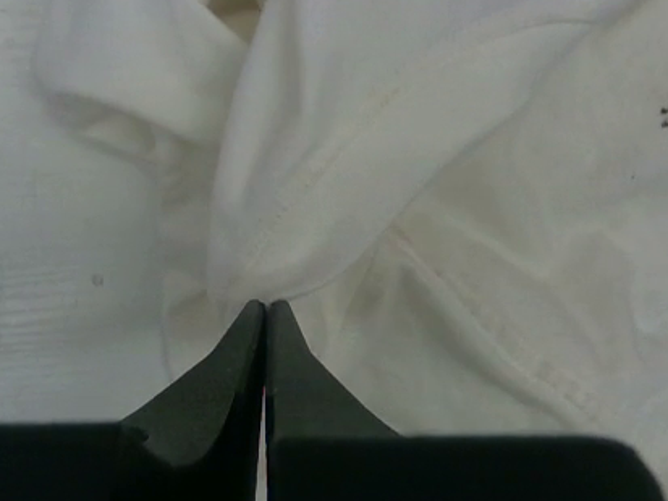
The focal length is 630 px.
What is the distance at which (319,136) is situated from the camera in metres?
0.149

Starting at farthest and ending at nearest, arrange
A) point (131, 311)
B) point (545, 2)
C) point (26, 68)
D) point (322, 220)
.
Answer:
point (131, 311) > point (26, 68) > point (545, 2) > point (322, 220)

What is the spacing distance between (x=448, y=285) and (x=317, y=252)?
82 millimetres

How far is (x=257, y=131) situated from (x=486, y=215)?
0.320 feet

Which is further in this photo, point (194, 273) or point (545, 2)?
point (194, 273)

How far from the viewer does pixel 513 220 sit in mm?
216

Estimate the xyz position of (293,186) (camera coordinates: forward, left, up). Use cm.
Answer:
(14.4, 0.9, 1.5)

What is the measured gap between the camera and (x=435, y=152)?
160 millimetres

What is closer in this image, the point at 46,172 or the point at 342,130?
the point at 342,130

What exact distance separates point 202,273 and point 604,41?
154 millimetres

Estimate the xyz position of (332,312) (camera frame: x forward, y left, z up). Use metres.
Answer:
(0.215, 0.001, -0.021)

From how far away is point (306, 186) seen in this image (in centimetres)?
14.5

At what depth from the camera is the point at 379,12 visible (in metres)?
0.157

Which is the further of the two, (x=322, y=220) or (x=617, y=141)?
(x=617, y=141)

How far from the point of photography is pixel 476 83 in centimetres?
16.3

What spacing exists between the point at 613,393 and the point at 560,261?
0.055 m

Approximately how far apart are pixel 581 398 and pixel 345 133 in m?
0.145

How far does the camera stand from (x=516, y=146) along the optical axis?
8.29 inches

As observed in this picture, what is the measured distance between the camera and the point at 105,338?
0.225 m

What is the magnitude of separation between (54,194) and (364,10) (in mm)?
126

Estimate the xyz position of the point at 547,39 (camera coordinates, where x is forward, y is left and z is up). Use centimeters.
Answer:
(17.3, -5.8, 5.7)

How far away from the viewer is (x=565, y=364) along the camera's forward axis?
0.230 metres

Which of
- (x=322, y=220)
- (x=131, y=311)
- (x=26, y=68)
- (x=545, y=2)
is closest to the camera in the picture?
(x=322, y=220)
